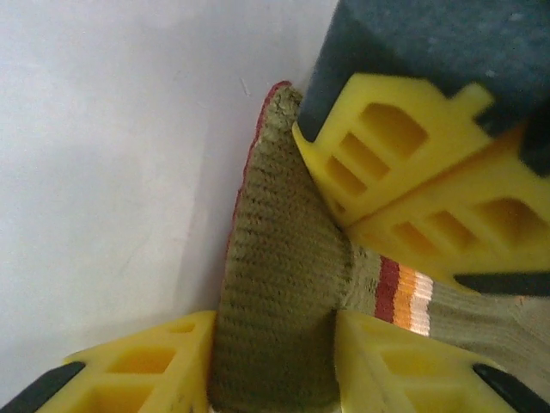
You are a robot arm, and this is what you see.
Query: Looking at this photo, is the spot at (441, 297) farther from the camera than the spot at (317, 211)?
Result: Yes
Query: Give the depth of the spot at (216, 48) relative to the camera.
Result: Around 9.1 cm
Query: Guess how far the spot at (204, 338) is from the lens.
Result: Around 7.6 cm
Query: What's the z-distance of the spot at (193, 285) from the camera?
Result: Around 9.0 cm
